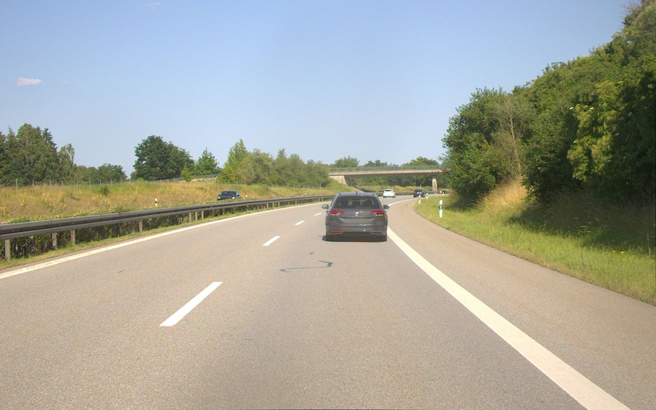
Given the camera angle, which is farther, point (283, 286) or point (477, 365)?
point (283, 286)

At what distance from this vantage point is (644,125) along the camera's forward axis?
3455 centimetres

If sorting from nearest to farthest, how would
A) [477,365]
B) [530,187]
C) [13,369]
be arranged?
[13,369] < [477,365] < [530,187]

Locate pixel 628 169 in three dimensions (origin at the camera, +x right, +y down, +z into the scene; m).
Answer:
(8.99, -0.93, 34.78)

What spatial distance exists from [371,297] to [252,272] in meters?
4.75

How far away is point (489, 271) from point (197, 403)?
13.6m

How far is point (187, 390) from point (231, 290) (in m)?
8.34

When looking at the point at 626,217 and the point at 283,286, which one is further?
the point at 626,217

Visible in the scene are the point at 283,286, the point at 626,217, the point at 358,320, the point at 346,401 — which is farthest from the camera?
the point at 626,217

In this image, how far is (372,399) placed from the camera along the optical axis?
844cm

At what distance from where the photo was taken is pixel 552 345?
11.4m

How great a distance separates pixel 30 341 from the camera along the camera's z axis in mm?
11176

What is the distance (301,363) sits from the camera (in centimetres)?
1015

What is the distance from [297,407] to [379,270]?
13.5 metres

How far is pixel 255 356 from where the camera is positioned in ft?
34.1

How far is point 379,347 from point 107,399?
3.53 metres

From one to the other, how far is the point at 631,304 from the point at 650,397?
23.1 feet

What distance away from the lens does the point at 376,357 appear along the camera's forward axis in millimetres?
10511

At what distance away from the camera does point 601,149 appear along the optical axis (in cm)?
3673

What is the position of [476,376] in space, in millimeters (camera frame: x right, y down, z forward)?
(1227, 1416, 9508)

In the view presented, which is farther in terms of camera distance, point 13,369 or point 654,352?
point 654,352

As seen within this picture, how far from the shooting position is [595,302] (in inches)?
613

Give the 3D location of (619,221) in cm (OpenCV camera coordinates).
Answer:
(883, 61, 3517)
